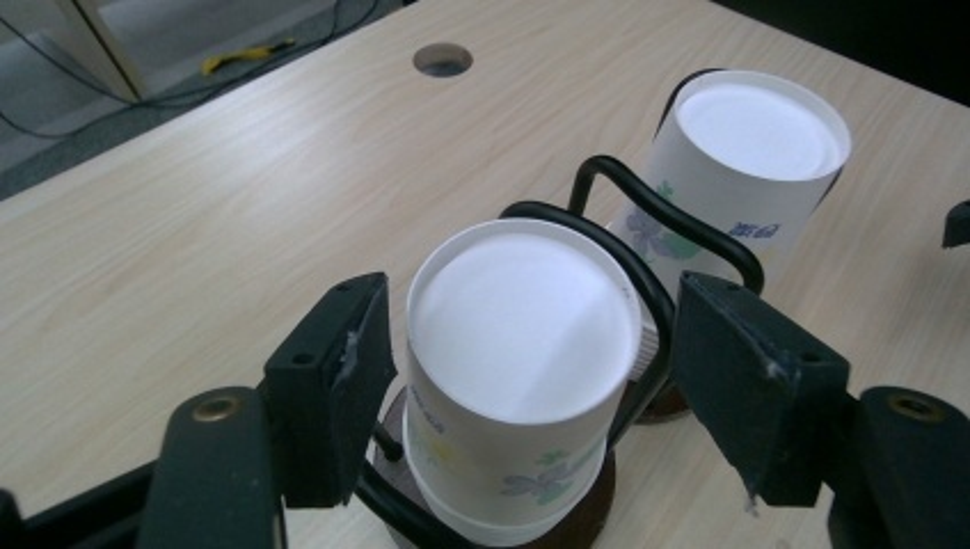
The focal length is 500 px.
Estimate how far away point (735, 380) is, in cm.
7.7
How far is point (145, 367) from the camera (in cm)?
25.3
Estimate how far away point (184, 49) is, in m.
1.495
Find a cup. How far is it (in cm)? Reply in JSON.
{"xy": [522, 303], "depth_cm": 11.7}
